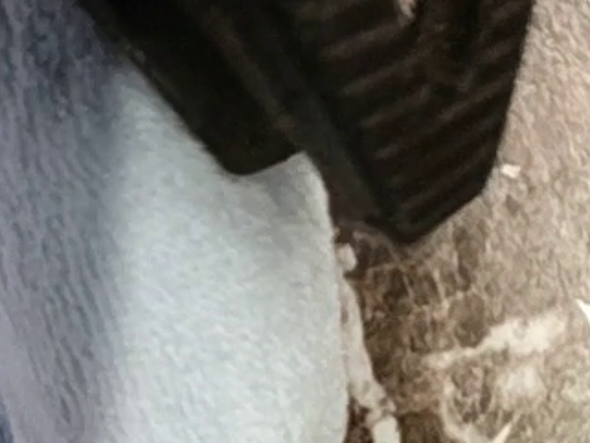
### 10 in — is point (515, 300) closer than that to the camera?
yes

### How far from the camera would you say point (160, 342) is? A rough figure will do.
3 in

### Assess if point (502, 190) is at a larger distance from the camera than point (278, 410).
yes

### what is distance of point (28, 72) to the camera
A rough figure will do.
3 in

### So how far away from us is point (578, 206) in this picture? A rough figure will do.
5 in

